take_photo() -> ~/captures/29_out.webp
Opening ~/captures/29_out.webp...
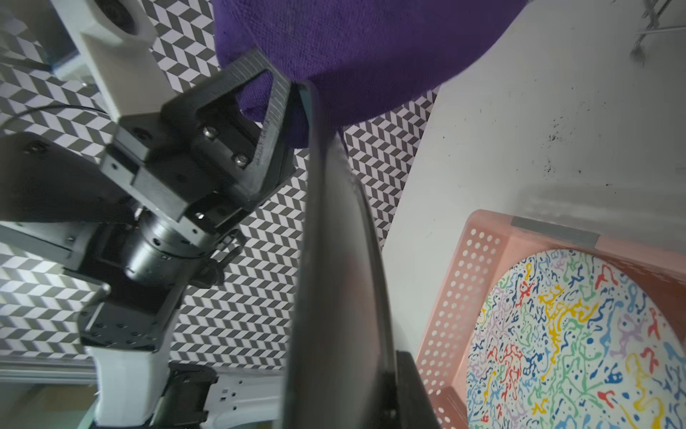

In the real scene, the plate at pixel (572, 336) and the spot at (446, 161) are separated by 14.1 inches, point to point.
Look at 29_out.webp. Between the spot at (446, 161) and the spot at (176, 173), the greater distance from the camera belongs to the spot at (446, 161).
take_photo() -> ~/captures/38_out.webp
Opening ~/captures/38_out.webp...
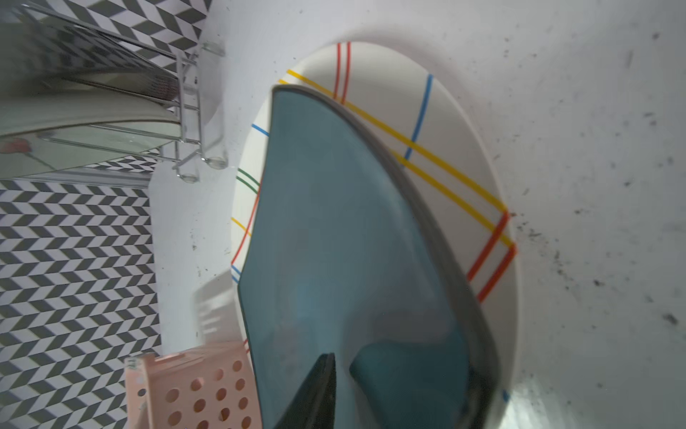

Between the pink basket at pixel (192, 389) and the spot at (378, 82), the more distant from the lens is the pink basket at pixel (192, 389).
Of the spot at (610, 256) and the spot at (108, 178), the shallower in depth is the spot at (610, 256).
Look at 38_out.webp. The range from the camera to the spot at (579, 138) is 3.1 inches.
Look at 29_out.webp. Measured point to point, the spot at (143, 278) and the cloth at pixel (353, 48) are 8.7 inches apart.
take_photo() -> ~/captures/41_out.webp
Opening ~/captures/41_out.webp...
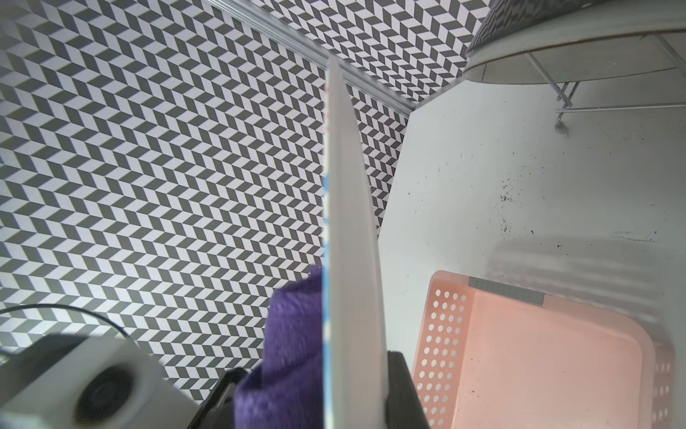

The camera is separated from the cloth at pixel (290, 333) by 3.2 inches.
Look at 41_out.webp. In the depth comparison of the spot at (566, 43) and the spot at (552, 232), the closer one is the spot at (566, 43).
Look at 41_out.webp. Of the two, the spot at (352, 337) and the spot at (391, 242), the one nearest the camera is the spot at (352, 337).
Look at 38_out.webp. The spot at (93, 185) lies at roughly 22.6 inches from the camera.
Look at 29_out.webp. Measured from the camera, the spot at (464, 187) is 17.4 inches away.
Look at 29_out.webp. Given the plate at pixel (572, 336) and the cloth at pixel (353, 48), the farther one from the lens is the plate.
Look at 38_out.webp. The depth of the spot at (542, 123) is 3.4 inches.
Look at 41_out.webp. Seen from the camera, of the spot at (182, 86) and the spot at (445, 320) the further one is the spot at (182, 86).
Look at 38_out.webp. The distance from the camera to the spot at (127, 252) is 23.1 inches.
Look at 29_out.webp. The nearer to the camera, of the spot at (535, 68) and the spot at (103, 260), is the spot at (103, 260).
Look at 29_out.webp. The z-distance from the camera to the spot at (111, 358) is 8.5 inches.
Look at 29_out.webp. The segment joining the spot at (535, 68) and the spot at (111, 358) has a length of 24.7 inches.
